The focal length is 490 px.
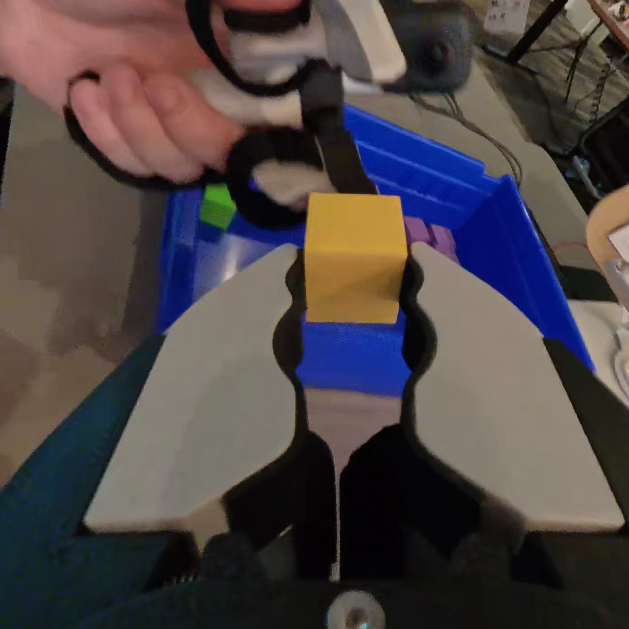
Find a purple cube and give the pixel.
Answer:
(445, 242)

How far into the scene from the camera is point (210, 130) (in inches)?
7.86

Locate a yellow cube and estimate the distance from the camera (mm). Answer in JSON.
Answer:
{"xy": [353, 243], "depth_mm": 119}

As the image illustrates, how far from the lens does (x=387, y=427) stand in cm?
36.2

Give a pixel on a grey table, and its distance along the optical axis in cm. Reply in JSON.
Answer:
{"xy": [55, 300], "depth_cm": 30.8}

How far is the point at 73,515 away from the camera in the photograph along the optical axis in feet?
0.223

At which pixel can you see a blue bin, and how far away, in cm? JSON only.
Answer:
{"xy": [499, 224], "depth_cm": 44.9}

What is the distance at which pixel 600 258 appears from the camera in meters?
0.464

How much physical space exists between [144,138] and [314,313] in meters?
0.116

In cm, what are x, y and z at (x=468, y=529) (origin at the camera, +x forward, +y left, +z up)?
(6.9, -2.2, -2.9)

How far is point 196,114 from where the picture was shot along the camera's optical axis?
195 mm

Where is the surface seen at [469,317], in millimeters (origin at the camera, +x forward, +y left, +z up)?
(98, -32, 0)

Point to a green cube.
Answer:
[218,206]

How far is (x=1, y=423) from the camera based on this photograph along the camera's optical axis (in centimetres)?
26.5

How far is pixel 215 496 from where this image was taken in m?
0.069

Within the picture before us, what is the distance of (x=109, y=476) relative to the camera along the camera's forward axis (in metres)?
0.072
